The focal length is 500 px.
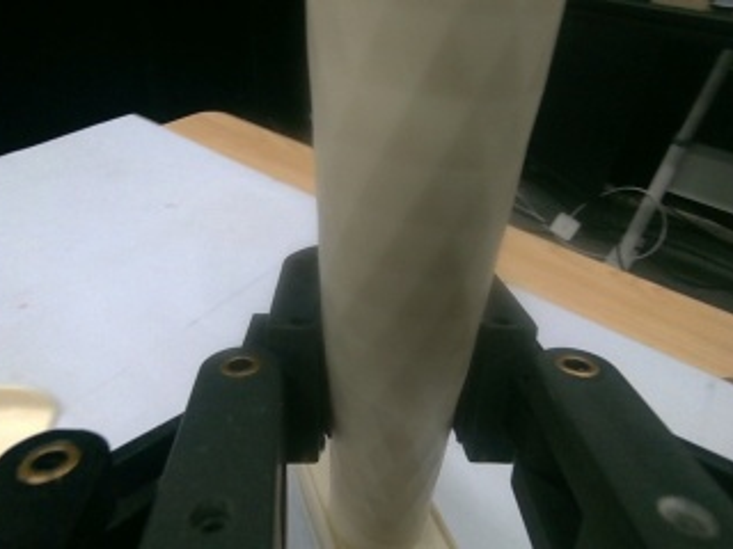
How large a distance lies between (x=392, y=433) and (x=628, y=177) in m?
1.63

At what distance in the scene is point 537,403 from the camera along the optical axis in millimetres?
71

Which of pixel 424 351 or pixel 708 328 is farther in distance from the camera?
pixel 708 328

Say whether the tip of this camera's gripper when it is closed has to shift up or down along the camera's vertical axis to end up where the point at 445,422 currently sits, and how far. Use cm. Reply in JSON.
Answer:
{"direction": "down", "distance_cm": 1.7}

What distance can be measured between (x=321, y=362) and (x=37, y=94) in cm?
116.2

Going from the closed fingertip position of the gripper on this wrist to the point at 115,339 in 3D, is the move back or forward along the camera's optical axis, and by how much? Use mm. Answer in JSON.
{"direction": "forward", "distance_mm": 145}

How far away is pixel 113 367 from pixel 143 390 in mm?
23

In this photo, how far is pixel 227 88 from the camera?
1.36m

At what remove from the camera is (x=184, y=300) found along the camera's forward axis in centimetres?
28.5

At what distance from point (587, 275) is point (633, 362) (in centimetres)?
10.3

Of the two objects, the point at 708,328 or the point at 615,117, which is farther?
the point at 615,117

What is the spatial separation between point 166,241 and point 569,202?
155.5cm

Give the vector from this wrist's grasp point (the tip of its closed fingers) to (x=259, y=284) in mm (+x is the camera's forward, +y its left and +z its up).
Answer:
(189, 68, 0)

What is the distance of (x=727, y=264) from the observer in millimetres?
1557

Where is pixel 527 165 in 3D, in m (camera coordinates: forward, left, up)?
(1.744, -0.553, 0.375)

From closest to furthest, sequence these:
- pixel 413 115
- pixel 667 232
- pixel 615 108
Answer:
1. pixel 413 115
2. pixel 615 108
3. pixel 667 232

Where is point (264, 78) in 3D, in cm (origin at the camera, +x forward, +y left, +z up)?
(137.2, 28.6, 54.6)

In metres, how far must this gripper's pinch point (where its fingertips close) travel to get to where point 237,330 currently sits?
0.18

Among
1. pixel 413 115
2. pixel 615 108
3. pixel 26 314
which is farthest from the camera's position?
pixel 615 108

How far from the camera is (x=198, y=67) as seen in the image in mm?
1262

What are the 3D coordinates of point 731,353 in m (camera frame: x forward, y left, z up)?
(0.318, -0.225, -0.049)

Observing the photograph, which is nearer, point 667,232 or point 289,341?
point 289,341

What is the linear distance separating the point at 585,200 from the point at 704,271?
392mm

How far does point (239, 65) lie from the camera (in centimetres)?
135.5

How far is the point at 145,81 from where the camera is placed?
3.795 feet

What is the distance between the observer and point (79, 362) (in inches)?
9.54

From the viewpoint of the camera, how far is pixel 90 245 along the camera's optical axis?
0.32m
